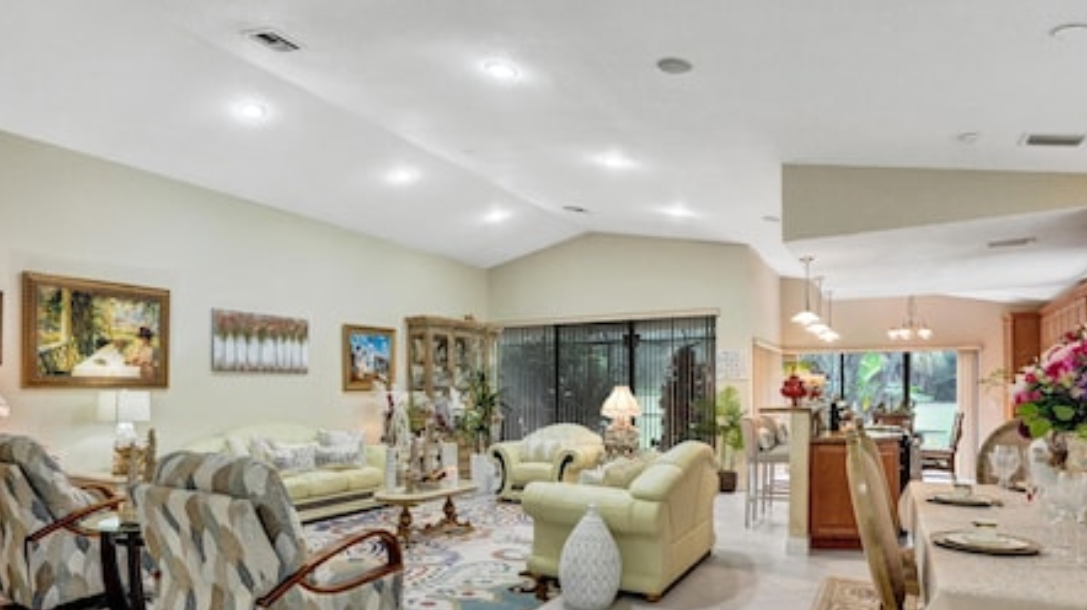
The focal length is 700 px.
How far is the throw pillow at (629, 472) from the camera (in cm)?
486.3
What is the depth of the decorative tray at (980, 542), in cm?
226.6
